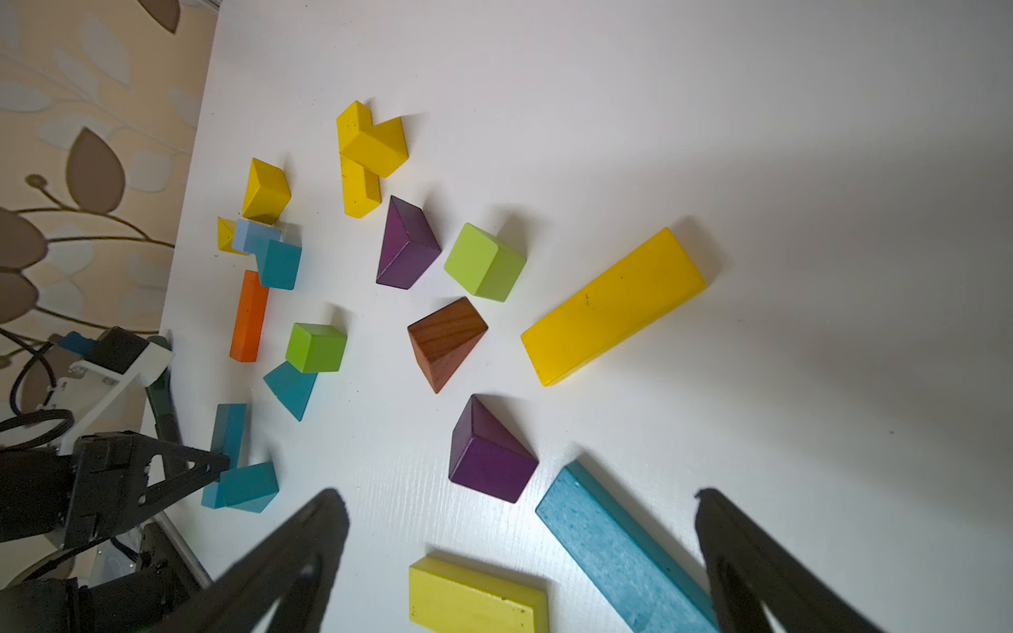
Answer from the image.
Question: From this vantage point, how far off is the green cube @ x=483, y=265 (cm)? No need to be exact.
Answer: ~19cm

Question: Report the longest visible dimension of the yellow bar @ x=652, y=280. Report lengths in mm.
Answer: ~87mm

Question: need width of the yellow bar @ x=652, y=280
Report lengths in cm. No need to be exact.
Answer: ~3cm

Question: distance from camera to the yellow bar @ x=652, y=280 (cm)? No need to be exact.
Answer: ~16cm

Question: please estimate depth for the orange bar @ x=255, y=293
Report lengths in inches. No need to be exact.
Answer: ~14in

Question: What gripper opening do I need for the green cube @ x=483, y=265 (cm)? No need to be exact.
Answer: ~4cm

